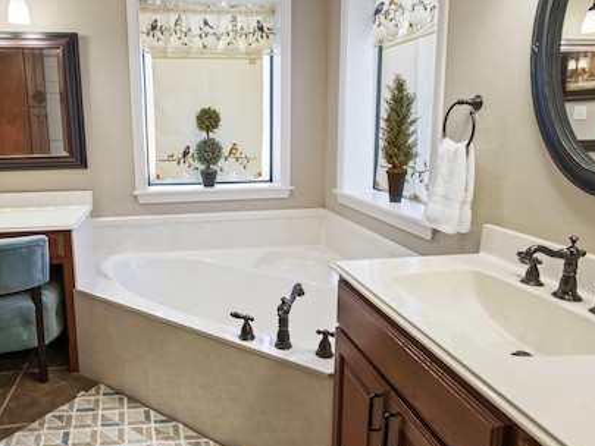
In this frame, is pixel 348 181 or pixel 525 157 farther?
pixel 348 181

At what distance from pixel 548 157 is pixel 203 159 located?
6.56 feet

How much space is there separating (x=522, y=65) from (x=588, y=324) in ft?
2.61

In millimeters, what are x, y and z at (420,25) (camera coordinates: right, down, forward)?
(592, -975, 2167)

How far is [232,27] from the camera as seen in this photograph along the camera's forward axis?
2.70 m

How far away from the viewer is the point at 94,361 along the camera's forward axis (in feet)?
7.34

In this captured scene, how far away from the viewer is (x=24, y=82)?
233cm

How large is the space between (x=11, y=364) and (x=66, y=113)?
4.98ft

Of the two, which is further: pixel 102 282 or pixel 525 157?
pixel 102 282

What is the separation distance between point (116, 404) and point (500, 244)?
6.10 feet

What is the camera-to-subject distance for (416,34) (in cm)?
221

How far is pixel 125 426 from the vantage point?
6.44 feet

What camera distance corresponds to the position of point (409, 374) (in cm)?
111

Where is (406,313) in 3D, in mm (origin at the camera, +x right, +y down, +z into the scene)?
(258, 219, 1134)

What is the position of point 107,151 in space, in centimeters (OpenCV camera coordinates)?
(-121, -45, 258)

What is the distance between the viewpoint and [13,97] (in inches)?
92.1

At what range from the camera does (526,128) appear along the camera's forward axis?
4.80ft

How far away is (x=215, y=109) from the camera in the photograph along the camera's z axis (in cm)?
286

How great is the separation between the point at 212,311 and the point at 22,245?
3.87ft

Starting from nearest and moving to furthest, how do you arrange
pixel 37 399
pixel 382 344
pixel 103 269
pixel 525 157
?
pixel 382 344 → pixel 525 157 → pixel 37 399 → pixel 103 269

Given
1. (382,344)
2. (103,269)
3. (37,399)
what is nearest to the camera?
(382,344)

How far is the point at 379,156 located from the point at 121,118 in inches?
64.7

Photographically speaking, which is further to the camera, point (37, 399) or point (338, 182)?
point (338, 182)
